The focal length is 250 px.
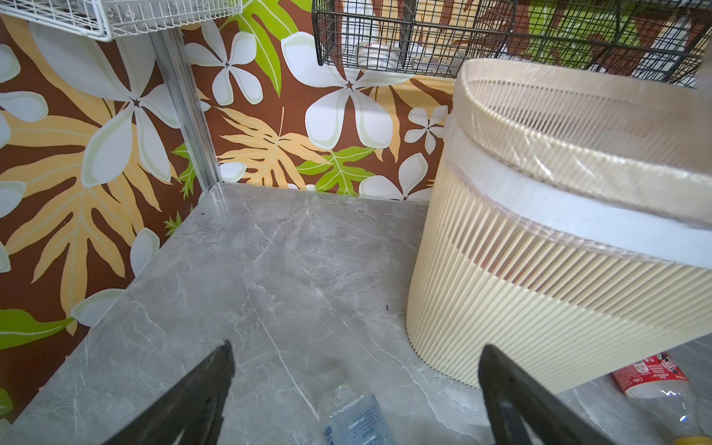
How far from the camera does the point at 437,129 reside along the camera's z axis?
0.515 meters

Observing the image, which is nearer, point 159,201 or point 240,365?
point 240,365

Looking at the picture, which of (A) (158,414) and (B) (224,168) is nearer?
(A) (158,414)

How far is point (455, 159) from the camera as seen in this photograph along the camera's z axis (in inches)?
7.61

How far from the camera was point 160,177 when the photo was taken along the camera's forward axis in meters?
0.472

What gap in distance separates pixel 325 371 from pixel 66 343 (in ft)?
1.162

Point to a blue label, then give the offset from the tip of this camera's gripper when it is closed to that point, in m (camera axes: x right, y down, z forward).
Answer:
(354, 416), offset (0.001, 0.127, 0.148)

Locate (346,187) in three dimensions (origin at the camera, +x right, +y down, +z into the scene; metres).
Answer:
(-0.020, -0.075, 0.614)

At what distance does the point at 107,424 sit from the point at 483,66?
0.551 metres

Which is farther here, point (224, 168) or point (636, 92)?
point (224, 168)

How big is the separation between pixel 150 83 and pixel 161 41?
68mm

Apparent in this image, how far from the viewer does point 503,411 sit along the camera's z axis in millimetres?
78

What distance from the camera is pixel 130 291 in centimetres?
37.3

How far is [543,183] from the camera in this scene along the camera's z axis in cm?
13.8

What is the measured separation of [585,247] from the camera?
0.484 feet

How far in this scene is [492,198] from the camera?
164 mm

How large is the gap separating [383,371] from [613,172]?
30.0 cm

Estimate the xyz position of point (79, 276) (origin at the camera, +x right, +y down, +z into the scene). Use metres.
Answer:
(-0.380, 0.073, 0.344)
